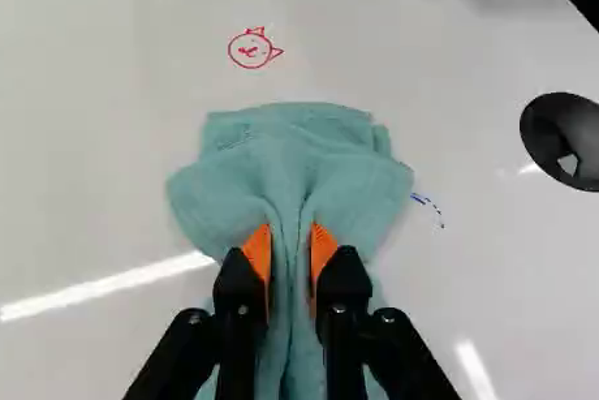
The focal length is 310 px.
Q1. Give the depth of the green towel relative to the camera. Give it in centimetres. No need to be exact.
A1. 21 centimeters.

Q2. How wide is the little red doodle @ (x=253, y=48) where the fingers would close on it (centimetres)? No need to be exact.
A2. 4 centimeters.

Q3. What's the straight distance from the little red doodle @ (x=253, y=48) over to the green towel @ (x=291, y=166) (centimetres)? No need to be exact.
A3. 14 centimeters.

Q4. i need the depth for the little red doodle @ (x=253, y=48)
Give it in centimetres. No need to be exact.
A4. 29 centimeters.

